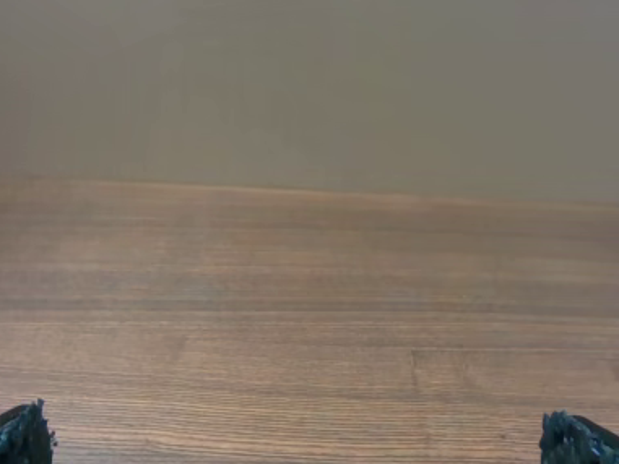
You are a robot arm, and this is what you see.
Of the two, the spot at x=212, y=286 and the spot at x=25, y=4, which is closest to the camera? Pretty sure it's the spot at x=212, y=286.
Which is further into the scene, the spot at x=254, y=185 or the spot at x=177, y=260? The spot at x=254, y=185 is the more distant one.
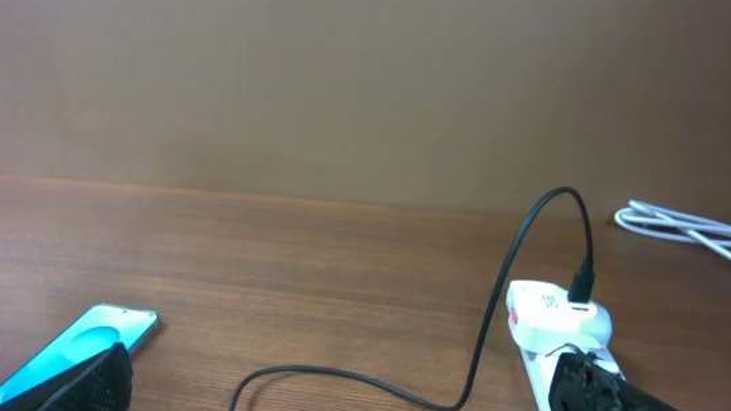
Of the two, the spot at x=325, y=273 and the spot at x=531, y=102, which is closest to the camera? Pretty sure it's the spot at x=325, y=273.
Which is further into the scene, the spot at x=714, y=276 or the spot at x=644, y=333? The spot at x=714, y=276 is the more distant one.
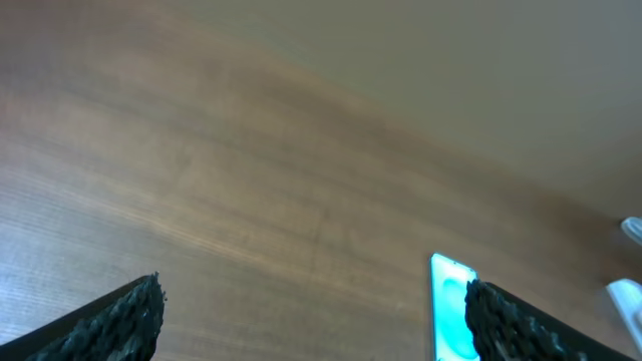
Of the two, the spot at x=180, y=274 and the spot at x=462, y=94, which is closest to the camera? Pretty sure it's the spot at x=180, y=274.
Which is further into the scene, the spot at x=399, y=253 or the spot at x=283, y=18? The spot at x=283, y=18 is the more distant one.
